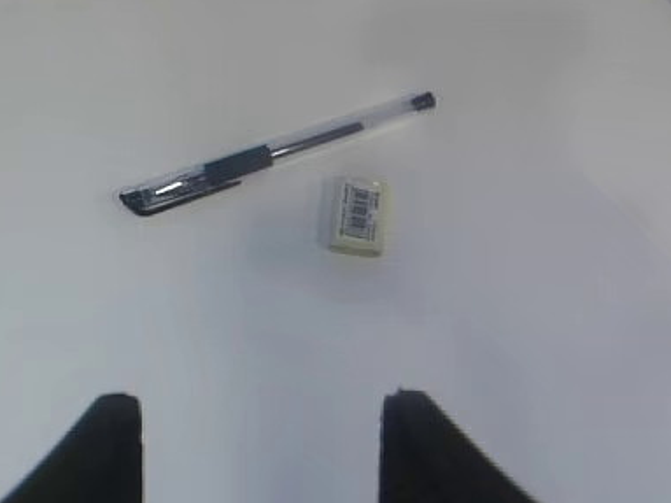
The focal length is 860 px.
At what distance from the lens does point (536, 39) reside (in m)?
0.43

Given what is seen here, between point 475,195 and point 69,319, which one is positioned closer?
point 69,319

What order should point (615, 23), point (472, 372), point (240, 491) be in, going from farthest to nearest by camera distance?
point (615, 23) → point (472, 372) → point (240, 491)

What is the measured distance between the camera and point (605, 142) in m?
0.42

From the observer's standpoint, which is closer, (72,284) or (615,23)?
(72,284)

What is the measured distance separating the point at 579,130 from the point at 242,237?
170 millimetres

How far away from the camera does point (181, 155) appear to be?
14.79 inches

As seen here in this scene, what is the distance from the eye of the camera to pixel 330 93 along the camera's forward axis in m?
0.40

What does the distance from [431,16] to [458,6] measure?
1.5cm

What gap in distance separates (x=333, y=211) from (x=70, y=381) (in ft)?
0.43

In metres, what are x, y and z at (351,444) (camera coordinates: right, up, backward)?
(0.006, -0.079, -0.358)

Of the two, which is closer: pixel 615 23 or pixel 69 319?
pixel 69 319

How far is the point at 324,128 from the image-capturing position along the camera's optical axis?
0.39 metres

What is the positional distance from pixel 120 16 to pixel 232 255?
124 mm

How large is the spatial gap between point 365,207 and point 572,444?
131mm

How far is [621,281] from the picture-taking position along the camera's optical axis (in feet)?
1.32

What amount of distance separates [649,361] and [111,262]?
0.24 m

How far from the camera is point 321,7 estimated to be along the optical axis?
1.345 ft

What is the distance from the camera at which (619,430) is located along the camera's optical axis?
0.39 metres

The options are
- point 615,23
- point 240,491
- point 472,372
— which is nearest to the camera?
point 240,491

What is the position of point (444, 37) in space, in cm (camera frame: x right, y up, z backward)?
(5.2, 10.3, -41.9)

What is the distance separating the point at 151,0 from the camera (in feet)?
1.29

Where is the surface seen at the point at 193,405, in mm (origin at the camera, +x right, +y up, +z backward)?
(-58, -63, -349)
